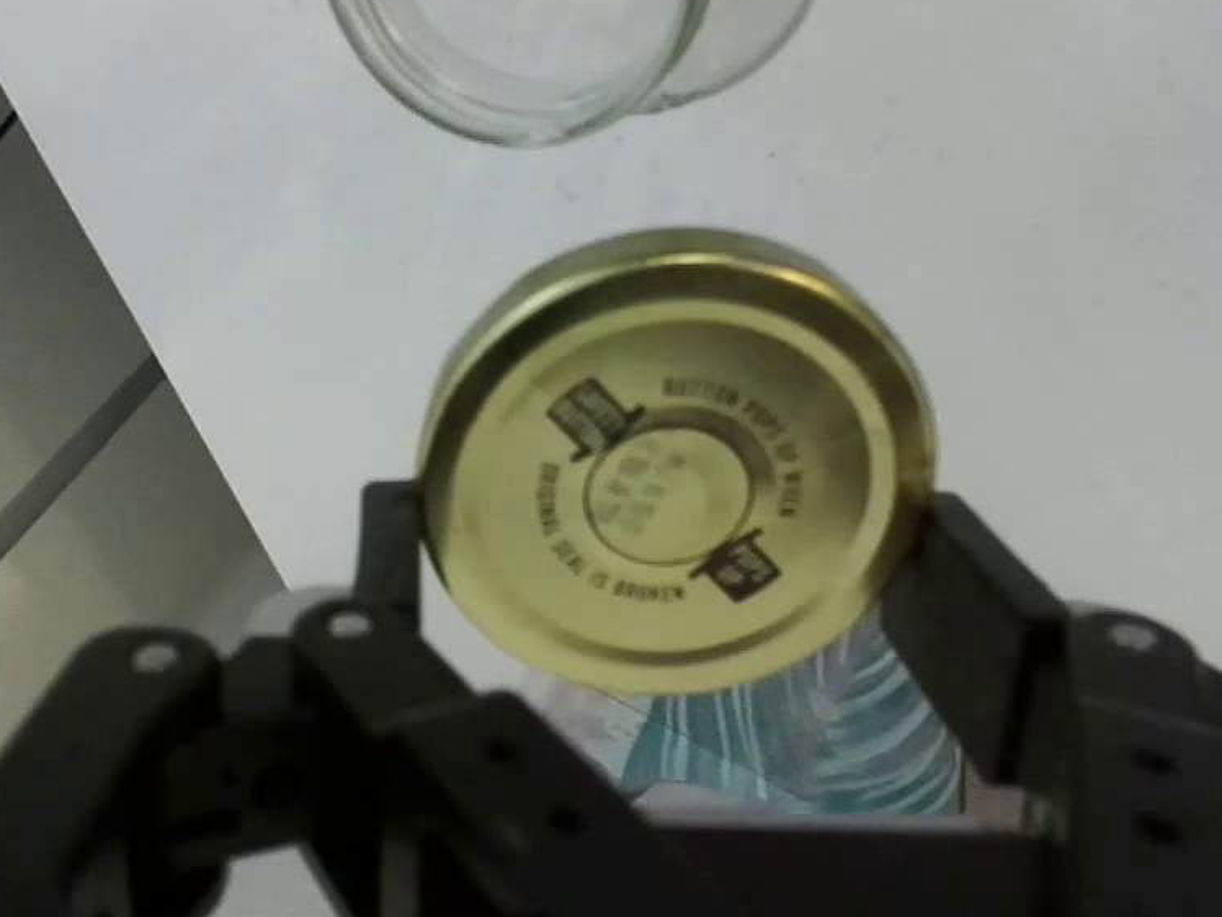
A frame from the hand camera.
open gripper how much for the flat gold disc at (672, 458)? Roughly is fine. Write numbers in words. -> seven centimetres
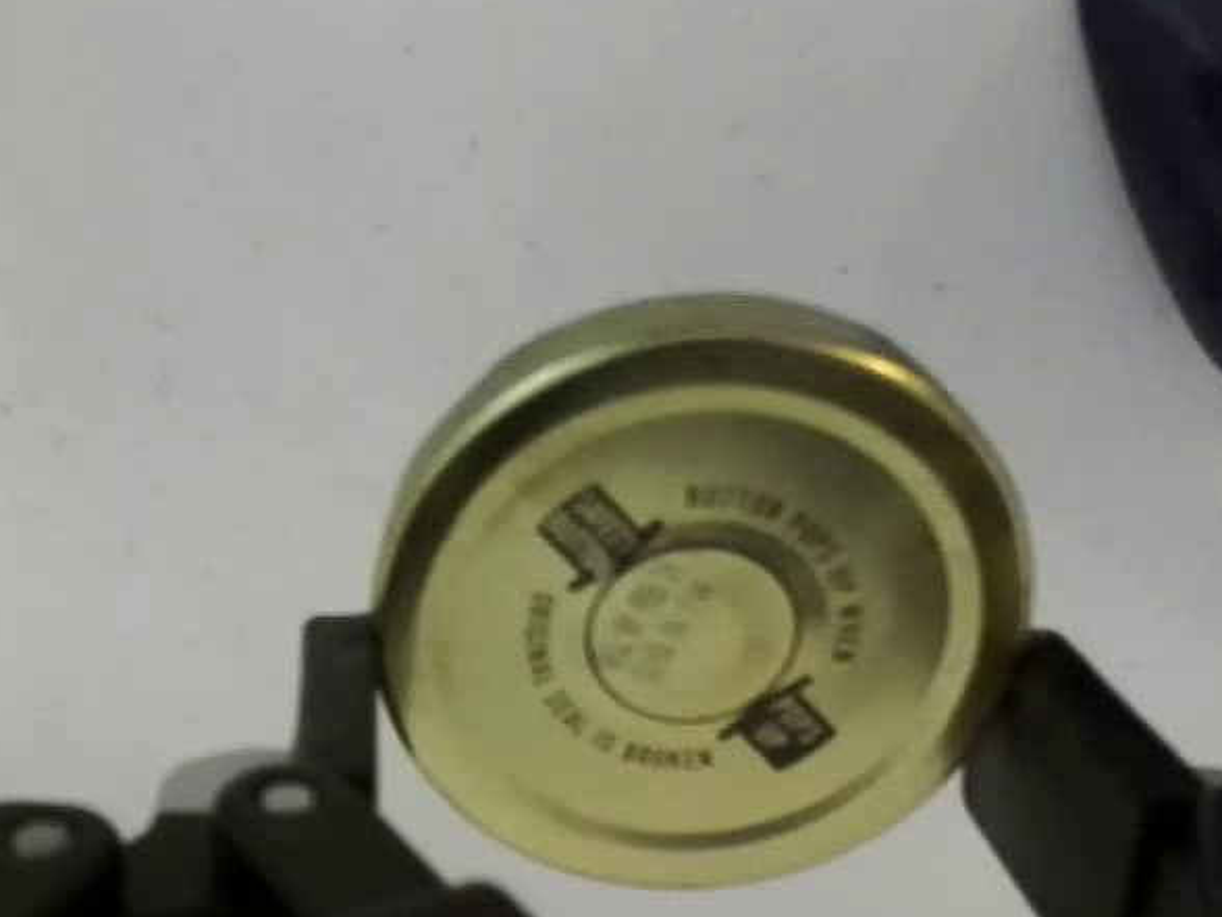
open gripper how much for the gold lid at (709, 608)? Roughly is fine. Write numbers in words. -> six centimetres
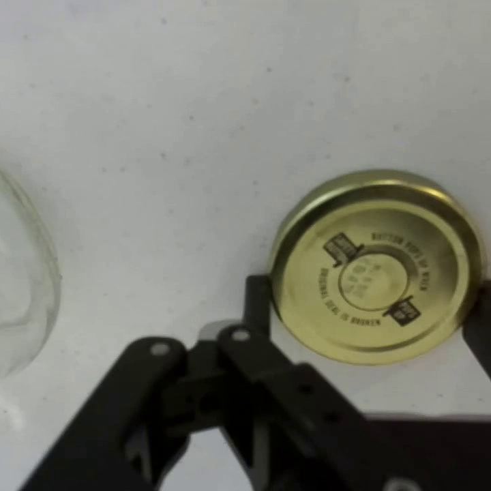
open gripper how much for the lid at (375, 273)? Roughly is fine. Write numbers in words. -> six centimetres
